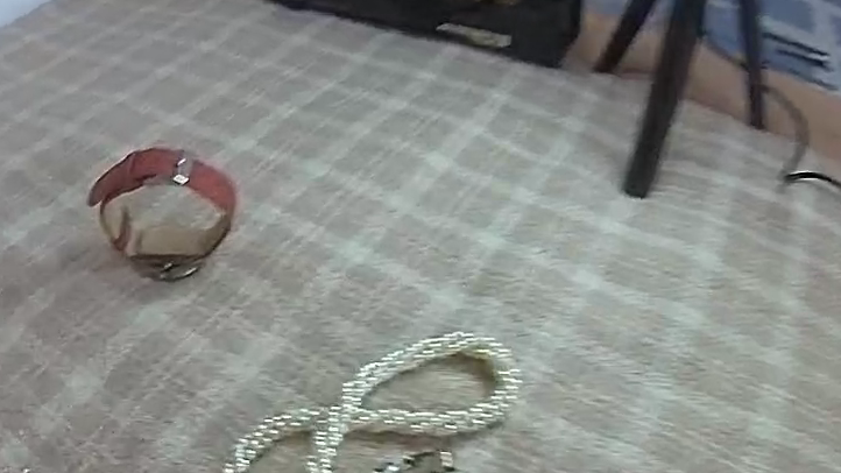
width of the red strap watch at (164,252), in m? 0.058
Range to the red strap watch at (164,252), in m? 0.313
